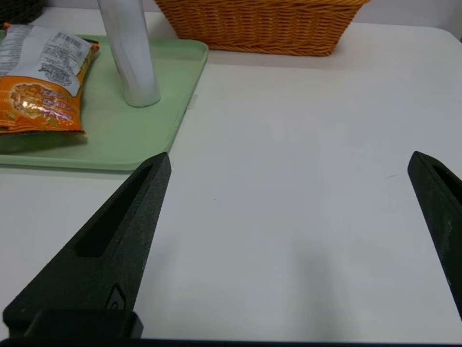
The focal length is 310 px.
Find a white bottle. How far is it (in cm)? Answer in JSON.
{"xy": [146, 90], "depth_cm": 31.9}
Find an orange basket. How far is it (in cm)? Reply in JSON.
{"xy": [276, 27], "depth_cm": 41.0}
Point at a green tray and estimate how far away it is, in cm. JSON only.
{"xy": [129, 135], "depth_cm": 29.5}
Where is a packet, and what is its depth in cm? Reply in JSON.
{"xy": [18, 98], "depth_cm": 25.9}
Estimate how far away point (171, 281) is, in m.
0.20
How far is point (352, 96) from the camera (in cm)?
37.1
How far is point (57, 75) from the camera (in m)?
0.29
